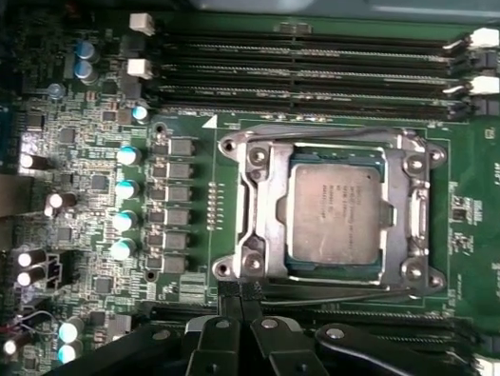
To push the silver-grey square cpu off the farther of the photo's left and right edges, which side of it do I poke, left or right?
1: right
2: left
1
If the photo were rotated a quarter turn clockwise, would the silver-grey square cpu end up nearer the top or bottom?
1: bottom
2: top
1
